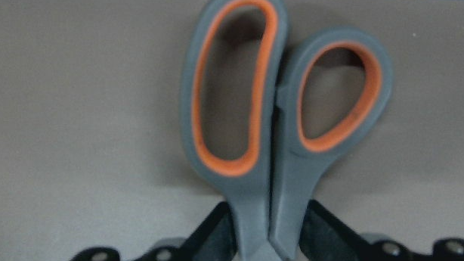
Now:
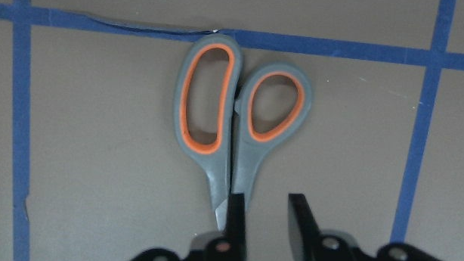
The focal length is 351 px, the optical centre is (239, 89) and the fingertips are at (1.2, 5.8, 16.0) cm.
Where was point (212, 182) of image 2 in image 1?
[242, 219]
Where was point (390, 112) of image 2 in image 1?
out of view
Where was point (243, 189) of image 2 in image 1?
[290, 228]
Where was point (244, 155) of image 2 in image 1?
[291, 174]
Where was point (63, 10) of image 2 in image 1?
out of view
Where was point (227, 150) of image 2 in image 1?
[265, 168]
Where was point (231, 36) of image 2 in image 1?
out of view
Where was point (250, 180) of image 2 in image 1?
[300, 212]
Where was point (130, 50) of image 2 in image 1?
[117, 3]
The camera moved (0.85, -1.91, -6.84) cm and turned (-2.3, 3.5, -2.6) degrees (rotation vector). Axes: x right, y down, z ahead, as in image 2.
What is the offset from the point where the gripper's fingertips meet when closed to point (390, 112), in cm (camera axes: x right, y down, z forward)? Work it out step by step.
Match in image 1: out of view, so can't triangulate
Depth by eye ≈ 21.4 cm
Right of the camera = (x − centre x) × depth ÷ focal length = (390 − 239) × 21.4 ÷ 351 = 9.2 cm
Down from the camera = (y − centre y) × depth ÷ focal length = (112 − 89) × 21.4 ÷ 351 = 1.4 cm
Offset = (right, down, depth) − fingertips = (9.2, 1.4, 21.4) − (1.2, 5.8, 16.0) = (8.0, -4.4, 5.4) cm
Would closing now pinch that exact spot? no
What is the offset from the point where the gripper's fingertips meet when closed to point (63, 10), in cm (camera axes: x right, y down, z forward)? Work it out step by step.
Match in image 1: out of view, so can't triangulate
Depth by eye ≈ 19.4 cm
Right of the camera = (x − centre x) × depth ÷ focal length = (63 − 239) × 19.4 ÷ 351 = -9.7 cm
Down from the camera = (y − centre y) × depth ÷ focal length = (10 − 89) × 19.4 ÷ 351 = -4.4 cm
Offset = (right, down, depth) − fingertips = (-9.7, -4.4, 19.4) − (1.2, 5.8, 16.0) = (-10.9, -10.2, 3.4) cm
Would closing now pinch that exact spot? no
